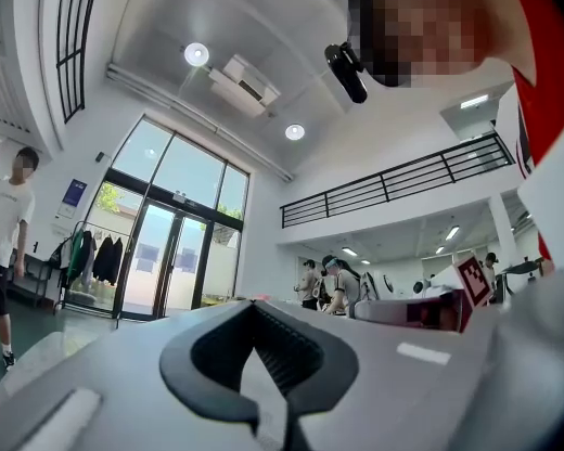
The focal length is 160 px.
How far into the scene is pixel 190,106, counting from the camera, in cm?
Roughly 285.1 cm from the viewpoint.
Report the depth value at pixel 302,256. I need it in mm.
Its depth is about 5471 mm.
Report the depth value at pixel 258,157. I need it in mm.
Its depth is about 4603 mm.
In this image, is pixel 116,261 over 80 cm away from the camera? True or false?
True.
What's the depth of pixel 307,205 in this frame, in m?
That's 4.791 m.
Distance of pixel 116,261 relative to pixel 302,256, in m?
roughly 4.948 m
